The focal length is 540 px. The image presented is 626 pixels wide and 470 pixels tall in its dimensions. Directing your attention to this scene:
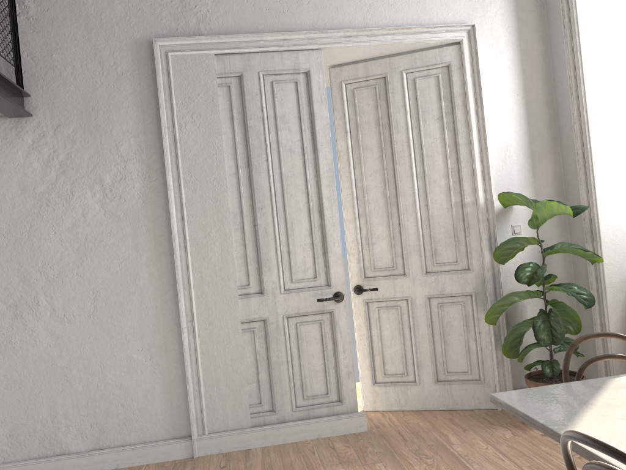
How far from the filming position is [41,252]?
3.69 m

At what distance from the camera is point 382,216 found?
4.35 meters

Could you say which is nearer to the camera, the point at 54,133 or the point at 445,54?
the point at 54,133

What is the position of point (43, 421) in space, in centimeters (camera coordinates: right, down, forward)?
(-183, 123, 367)

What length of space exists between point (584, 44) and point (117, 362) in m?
3.98

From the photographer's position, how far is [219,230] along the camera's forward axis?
3.86 meters

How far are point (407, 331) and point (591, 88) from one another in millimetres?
2233

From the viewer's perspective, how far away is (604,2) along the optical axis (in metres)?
3.90

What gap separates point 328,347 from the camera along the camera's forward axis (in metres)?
3.99

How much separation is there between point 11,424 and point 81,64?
2.49 m

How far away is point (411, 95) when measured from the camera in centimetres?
426

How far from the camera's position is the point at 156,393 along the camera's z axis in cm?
377

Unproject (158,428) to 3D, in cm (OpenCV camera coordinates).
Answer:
(-107, 131, 377)

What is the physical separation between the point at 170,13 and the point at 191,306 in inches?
81.6

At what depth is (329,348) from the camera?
13.1ft

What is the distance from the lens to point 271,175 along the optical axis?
12.9 feet

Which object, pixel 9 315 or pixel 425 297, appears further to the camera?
pixel 425 297

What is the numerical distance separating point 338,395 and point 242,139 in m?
1.99

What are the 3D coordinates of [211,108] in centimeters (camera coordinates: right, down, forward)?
(-72, -93, 387)

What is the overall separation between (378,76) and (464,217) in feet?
4.29

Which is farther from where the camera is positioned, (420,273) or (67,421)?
(420,273)
